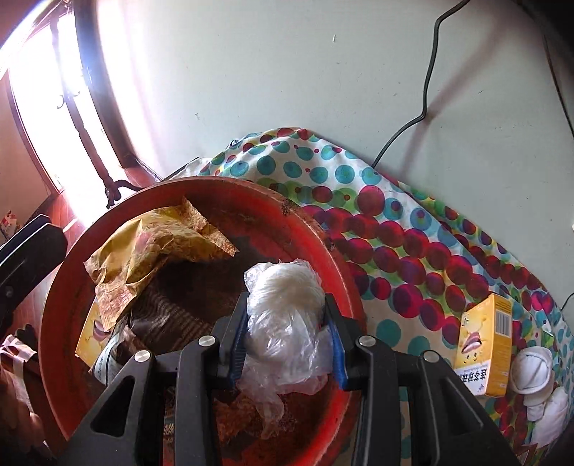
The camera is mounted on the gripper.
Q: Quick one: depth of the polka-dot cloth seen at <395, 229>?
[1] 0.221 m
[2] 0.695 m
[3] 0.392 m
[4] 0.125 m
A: [1] 0.221 m
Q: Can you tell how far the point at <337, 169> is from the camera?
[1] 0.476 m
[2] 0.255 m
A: [2] 0.255 m
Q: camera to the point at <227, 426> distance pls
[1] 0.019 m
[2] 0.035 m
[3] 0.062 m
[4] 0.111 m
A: [4] 0.111 m
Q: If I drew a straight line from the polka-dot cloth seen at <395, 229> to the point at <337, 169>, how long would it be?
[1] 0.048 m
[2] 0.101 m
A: [2] 0.101 m
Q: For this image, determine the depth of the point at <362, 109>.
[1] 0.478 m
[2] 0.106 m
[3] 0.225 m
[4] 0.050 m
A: [3] 0.225 m
